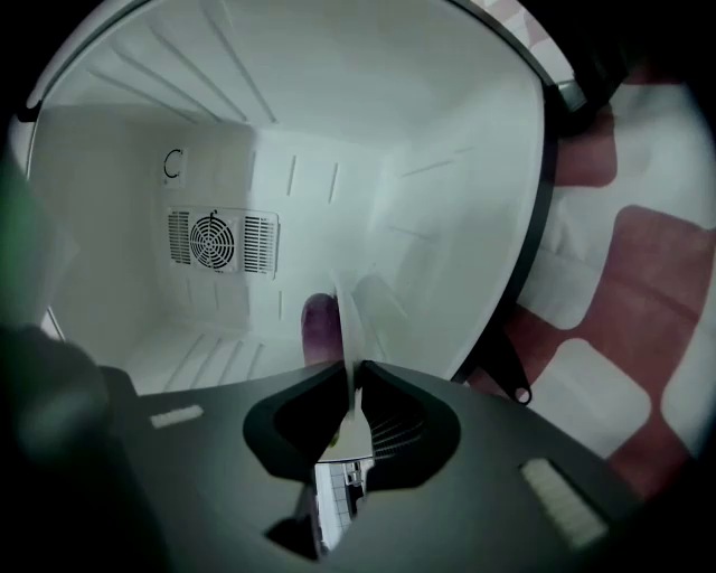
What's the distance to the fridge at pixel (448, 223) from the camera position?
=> 4.3 inches
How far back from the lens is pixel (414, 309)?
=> 5.6 inches
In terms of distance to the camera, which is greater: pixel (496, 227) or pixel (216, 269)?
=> Pixel (216, 269)
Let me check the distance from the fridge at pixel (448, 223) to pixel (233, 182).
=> 11.0 inches
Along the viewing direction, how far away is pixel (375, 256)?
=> 9.6 inches
